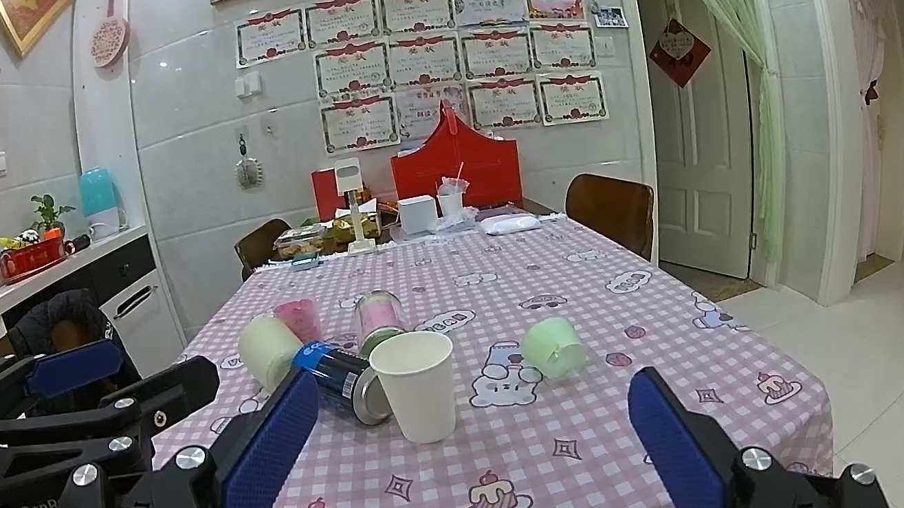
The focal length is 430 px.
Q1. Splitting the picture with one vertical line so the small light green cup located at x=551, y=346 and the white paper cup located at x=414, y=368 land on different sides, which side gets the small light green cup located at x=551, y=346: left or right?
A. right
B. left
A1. A. right

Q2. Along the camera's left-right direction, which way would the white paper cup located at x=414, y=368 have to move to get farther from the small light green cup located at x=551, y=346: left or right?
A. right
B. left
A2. B. left

